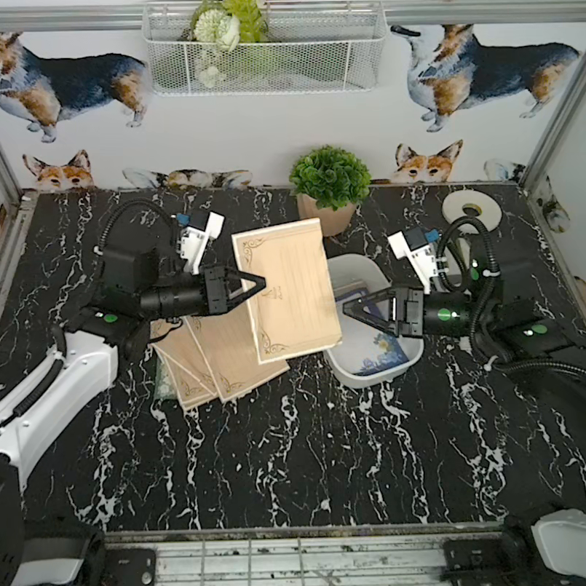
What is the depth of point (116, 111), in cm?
111.0
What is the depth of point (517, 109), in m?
1.126
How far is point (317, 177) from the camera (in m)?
1.021
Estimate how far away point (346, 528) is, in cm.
80.5
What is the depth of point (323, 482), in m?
0.838
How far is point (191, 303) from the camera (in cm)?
70.0
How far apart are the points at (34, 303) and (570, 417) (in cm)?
89.6
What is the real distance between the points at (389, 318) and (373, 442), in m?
0.301
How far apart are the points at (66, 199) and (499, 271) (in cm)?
93.8
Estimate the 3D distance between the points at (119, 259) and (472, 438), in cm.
64.3
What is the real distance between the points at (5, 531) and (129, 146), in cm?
84.5
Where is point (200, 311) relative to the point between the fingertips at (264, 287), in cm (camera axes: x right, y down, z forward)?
-8.5, 2.7, -5.6
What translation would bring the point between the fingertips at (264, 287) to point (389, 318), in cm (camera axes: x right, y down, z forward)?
15.4, 3.1, -8.7
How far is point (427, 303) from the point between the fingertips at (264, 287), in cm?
21.9
